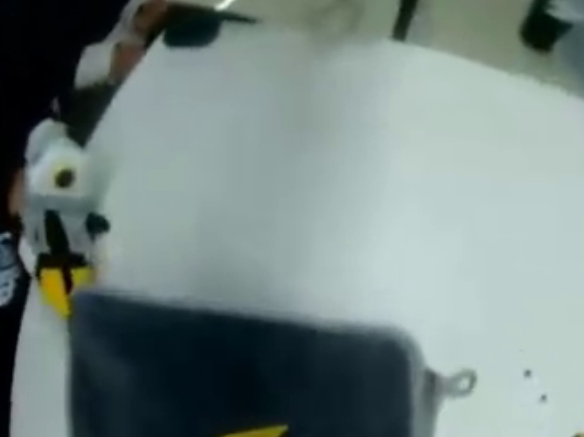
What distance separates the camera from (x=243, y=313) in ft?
1.164

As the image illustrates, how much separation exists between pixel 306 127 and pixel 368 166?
95 mm

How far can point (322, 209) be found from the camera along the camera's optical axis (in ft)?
1.321

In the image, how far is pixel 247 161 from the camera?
43.8cm

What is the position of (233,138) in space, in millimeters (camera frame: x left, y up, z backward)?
(76, 97, -457)

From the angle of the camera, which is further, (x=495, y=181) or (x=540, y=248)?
(x=495, y=181)

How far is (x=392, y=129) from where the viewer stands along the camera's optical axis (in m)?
0.453

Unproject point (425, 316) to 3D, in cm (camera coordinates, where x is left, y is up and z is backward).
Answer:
(-12.8, -9.6, -34.1)

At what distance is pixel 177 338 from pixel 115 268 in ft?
0.405

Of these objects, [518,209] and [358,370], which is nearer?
[358,370]

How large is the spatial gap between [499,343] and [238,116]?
1.330ft

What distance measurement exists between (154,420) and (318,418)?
152 millimetres

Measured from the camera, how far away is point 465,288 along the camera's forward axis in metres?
0.351

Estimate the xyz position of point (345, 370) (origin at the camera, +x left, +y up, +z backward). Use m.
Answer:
(-0.041, -0.129, -0.303)

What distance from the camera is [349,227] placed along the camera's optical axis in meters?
0.392

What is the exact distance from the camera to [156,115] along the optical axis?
0.487 m

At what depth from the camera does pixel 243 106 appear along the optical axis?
48.3 centimetres

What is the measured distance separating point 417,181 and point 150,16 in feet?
2.516

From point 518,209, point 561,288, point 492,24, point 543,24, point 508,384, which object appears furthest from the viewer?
point 492,24

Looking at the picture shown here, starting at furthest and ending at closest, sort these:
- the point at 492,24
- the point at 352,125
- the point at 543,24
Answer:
the point at 492,24 > the point at 543,24 > the point at 352,125

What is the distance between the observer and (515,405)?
0.288 meters

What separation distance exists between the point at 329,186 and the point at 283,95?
15.7cm

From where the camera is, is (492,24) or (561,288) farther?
(492,24)
